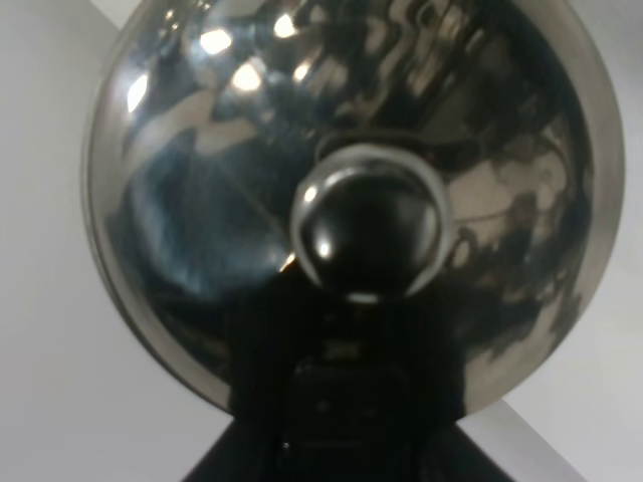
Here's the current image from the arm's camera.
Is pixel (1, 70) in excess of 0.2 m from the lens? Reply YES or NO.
YES
